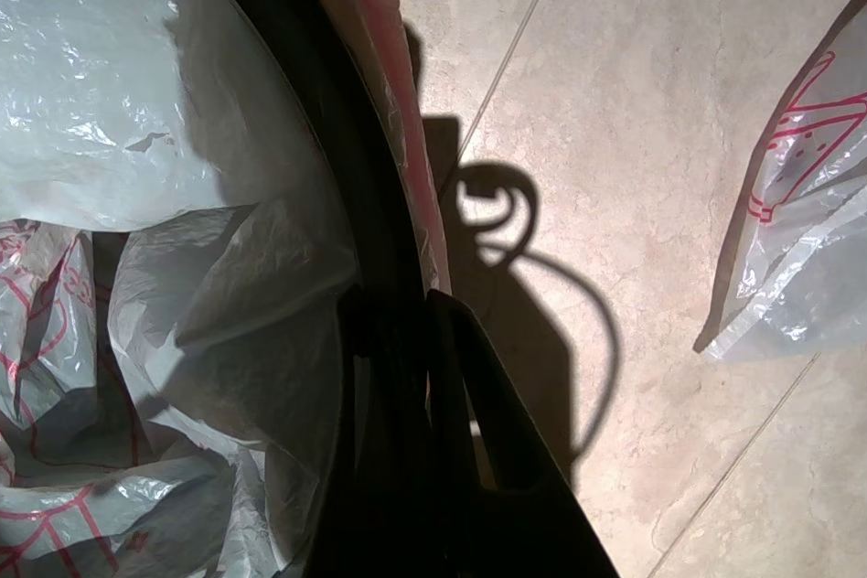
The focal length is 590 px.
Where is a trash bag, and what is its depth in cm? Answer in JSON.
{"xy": [840, 282], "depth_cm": 35.7}
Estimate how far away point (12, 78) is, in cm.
13.4
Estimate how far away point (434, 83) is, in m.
0.367
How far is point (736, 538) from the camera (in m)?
0.480
